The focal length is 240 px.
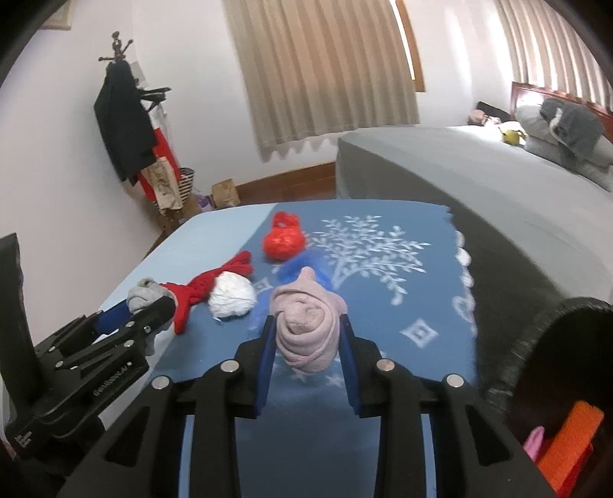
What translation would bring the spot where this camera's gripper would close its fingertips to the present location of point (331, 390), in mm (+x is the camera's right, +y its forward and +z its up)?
(18, 36, -65)

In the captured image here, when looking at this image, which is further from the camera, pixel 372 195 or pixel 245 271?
pixel 372 195

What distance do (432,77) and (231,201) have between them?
2455 mm

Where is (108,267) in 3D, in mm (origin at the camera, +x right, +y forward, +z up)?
(-1138, 993, -34)

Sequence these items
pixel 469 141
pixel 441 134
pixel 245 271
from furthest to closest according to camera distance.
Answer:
pixel 441 134 > pixel 469 141 > pixel 245 271

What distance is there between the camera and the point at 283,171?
2.089 m

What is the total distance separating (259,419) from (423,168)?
2.716 ft

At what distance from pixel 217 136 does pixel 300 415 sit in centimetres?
219.2

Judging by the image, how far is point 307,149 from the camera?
6.516 ft

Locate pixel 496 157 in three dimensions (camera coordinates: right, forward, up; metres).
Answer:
(0.816, 0.693, 0.447)

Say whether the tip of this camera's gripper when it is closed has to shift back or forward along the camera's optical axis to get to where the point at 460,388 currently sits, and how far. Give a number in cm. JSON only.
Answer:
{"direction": "back", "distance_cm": 7.2}

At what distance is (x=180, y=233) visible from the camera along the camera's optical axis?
49.9 cm

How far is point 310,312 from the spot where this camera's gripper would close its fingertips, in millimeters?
17

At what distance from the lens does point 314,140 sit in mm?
1937

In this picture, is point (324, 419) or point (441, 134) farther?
point (441, 134)

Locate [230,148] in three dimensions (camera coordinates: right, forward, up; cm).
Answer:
(-69.1, 187.4, 101.8)

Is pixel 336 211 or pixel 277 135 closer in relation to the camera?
pixel 336 211

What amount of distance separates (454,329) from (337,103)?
2.079 meters

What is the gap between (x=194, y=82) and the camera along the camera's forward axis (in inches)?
55.94

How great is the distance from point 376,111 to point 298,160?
0.867 meters

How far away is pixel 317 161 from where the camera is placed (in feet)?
6.775

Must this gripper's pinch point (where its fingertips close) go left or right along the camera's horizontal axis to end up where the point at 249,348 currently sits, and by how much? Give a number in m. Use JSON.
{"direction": "left", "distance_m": 0.025}

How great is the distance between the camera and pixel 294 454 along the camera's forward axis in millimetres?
126

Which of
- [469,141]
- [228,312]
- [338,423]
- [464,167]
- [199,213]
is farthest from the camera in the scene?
[199,213]

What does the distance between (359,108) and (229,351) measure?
2161 millimetres

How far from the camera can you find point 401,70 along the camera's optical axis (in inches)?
59.43

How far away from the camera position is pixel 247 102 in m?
1.644
